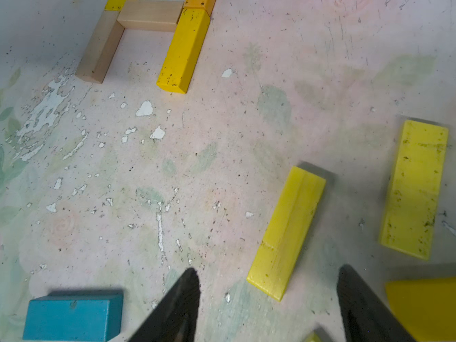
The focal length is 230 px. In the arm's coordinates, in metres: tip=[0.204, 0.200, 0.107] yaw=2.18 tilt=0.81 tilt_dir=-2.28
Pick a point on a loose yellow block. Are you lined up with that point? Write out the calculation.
Loose yellow block: at (285, 234)
Where the gripper would land if lowered vertically: (291, 253)
Gap right in the image ≈ -0.004 m
Gap up in the image ≈ 0.013 m
Image right, in the arm's axes = (cos(yaw), sin(yaw)) = (cos(2.18), sin(2.18)) = (-0.572, 0.820)
Image up, in the arm's axes = (-sin(yaw), cos(yaw)) = (-0.820, -0.572)
Move = gap right × image right + gap up × image up = -0.004 × (-0.572, 0.820) + 0.013 × (-0.820, -0.572) = (-0.008, -0.011) m
New position = tip + move = (0.204, 0.200) + (-0.008, -0.011) = (0.196, 0.189) m
Distance to move = √((-0.008)² + (-0.011)²) = 0.014 m
Lined up (within 0.02 m)? 0.014 < 0.02, so yes
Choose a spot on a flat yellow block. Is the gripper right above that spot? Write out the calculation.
Flat yellow block: at (413, 188)
Where the gripper would land if lowered vertically: (291, 253)
Gap right in the image ≈ 0.089 m
Gap up in the image ≈ 0.043 m
Image right, in the arm's axes = (cos(yaw), sin(yaw)) = (cos(2.18), sin(2.18)) = (-0.572, 0.820)
Image up, in the arm's axes = (-sin(yaw), cos(yaw)) = (-0.820, -0.572)
Move = gap right × image right + gap up × image up = 0.089 × (-0.572, 0.820) + 0.043 × (-0.820, -0.572) = (-0.086, 0.048) m
New position = tip + move = (0.204, 0.200) + (-0.086, 0.048) = (0.118, 0.248) m
Distance to move = √((-0.086)² + 0.048²) = 0.098 m
Lined up (within 0.02 m)? 0.098 ≥ 0.02, so no
